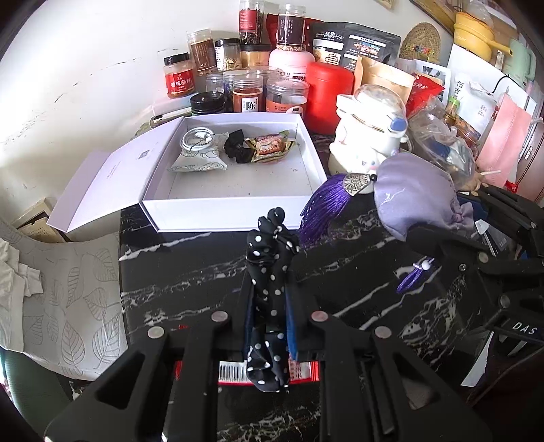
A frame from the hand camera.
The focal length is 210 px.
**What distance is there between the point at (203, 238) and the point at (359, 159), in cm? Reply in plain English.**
Close to 22.4 cm.

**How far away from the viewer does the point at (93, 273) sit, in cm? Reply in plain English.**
It's 47.3 cm away.

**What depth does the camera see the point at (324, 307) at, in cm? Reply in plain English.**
The point at (324, 307) sits about 20.9 cm away.

